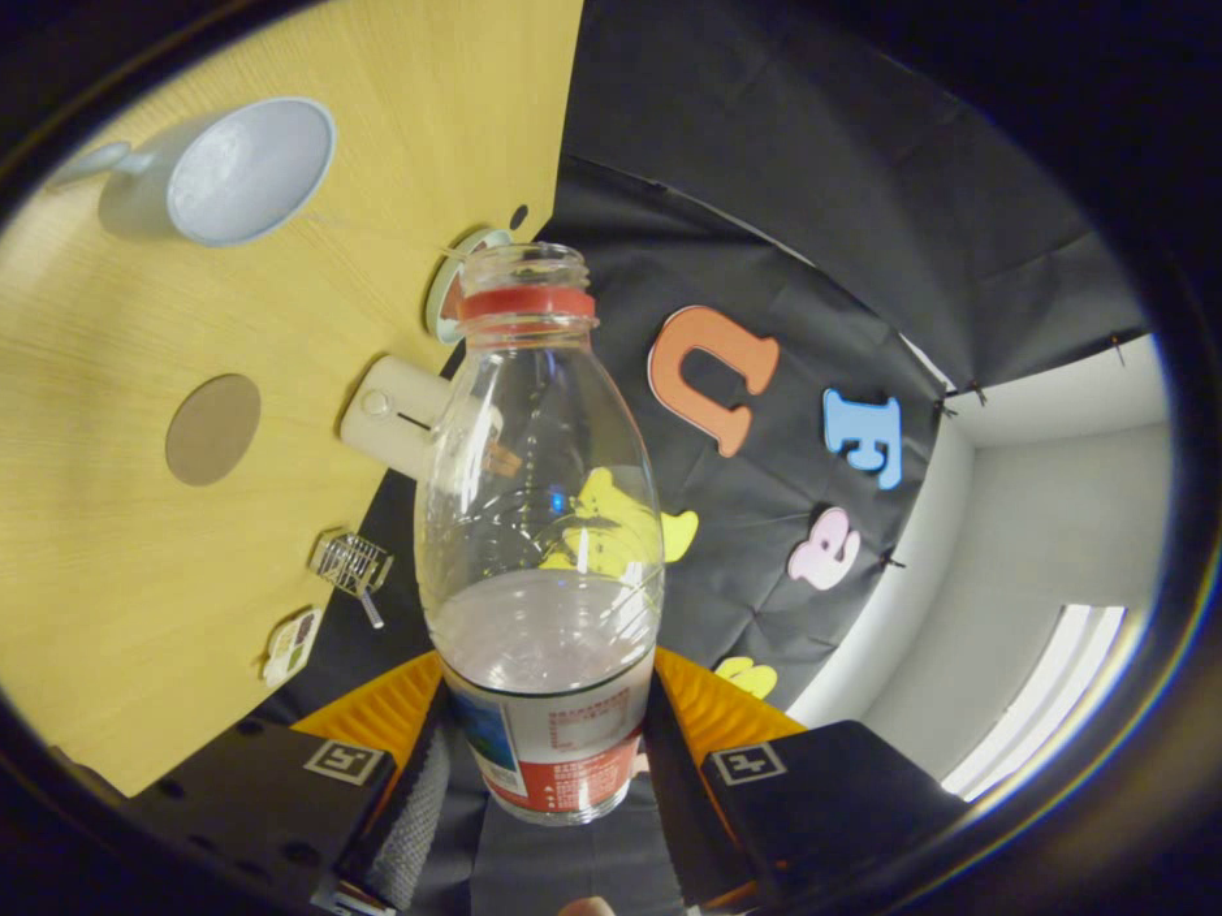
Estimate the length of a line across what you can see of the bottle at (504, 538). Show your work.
True size ≈ 6.0 cm
Edge pixels: (414, 547), (661, 524)
Size in pixels = √((661 - 414)² + (547 - 524)²) = 248 px
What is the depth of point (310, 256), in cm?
24.9
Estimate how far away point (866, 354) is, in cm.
92.5
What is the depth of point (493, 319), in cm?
9.1
